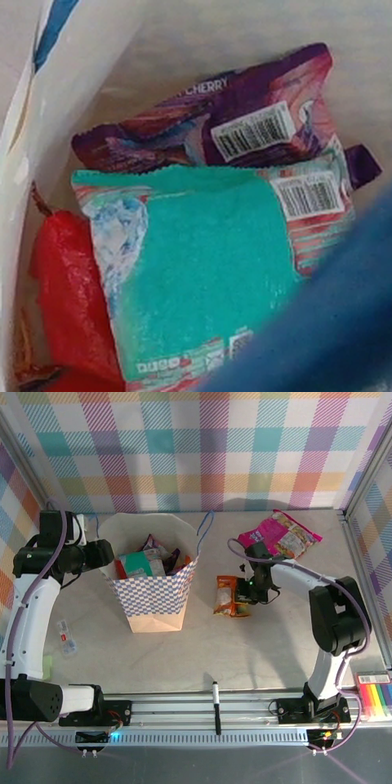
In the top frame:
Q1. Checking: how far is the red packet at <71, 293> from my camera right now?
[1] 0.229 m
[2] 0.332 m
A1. 1

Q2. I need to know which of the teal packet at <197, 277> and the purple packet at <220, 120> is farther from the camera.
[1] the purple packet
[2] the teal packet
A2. 1

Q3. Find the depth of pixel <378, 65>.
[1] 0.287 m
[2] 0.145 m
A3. 1

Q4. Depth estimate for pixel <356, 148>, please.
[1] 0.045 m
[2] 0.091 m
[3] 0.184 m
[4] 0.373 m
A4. 4

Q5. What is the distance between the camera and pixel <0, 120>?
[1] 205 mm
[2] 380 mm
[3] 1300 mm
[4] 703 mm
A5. 2

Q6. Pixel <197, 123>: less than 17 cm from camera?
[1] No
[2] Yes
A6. 1

